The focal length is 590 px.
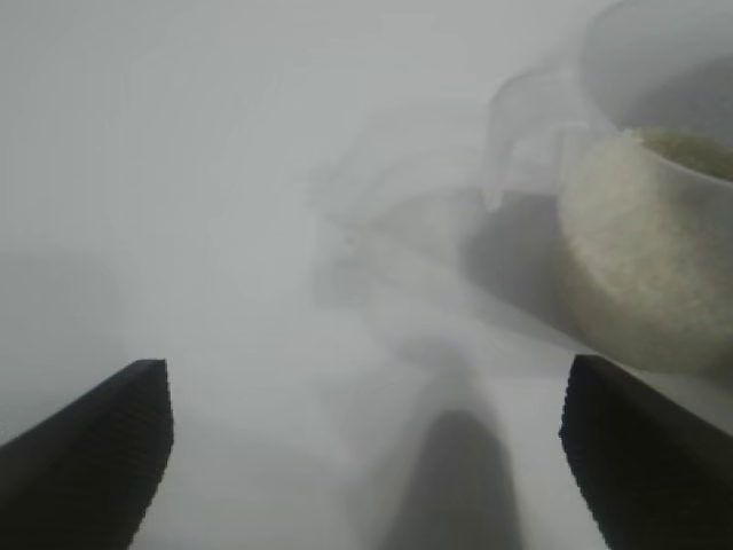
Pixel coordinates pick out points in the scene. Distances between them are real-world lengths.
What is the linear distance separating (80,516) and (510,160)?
0.579ft

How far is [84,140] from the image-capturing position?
0.849 ft

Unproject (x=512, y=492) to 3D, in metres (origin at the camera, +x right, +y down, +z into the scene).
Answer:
(0.035, 0.059, 0.152)

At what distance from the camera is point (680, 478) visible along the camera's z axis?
0.279 feet

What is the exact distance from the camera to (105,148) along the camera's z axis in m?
0.254

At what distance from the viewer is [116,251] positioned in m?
0.218

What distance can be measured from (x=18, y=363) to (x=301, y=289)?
0.310 ft

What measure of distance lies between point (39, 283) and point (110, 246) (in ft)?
0.088

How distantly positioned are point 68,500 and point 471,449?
102mm

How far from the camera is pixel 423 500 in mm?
153

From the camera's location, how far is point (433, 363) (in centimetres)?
17.5

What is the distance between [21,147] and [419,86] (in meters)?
0.176

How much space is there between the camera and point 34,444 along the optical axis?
86mm

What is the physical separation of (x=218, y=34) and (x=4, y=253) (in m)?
0.145

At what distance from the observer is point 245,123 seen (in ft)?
0.829

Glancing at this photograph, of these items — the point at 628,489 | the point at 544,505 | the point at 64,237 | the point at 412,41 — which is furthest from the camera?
the point at 412,41

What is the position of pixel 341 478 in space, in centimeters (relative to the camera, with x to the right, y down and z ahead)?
(-0.9, 5.8, 15.9)

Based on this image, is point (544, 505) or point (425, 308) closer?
point (544, 505)

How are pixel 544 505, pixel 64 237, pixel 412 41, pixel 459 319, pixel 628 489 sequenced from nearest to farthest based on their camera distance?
pixel 628 489 → pixel 544 505 → pixel 459 319 → pixel 64 237 → pixel 412 41

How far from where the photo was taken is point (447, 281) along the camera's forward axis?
192 millimetres

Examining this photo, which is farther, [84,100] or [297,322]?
[84,100]

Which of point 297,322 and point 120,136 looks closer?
point 297,322

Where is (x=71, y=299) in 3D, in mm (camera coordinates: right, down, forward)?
(-105, 14, 207)
